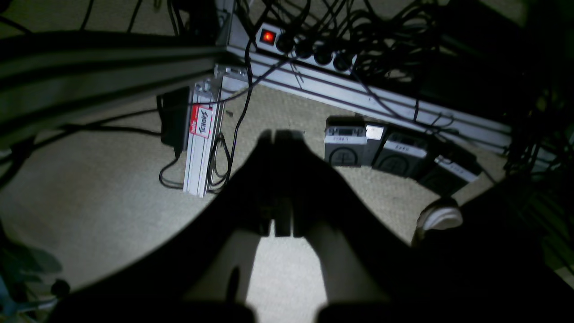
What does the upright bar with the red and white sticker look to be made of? metal, probably aluminium
Does the camera see point column 428, row 219 from a shorter distance than point column 293, row 87? True or false? False.
Hey, which is nearer the camera, point column 410, row 141 or point column 317, row 287? Point column 410, row 141.
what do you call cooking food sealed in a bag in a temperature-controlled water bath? sous vide
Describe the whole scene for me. A dim view down onto a pale floor, with a dark gripper silhouetted at the bottom centre. A power strip with dark plugs and a tangle of black cables runs along a metal rail at the top, and several small boxy dark items with pale labels sit below it on the right. On the left there's a pale metal bar with a red and white sticker, next to a wide grey beam.
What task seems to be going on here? unclear, maybe reaching toward the floor items
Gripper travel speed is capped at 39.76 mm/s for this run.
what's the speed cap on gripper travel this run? It's capped at 39.76 mm/s.
Need to know if the lit red switch near column 268, row 37 is further from the camera than point column 6, row 229. True or false? False.
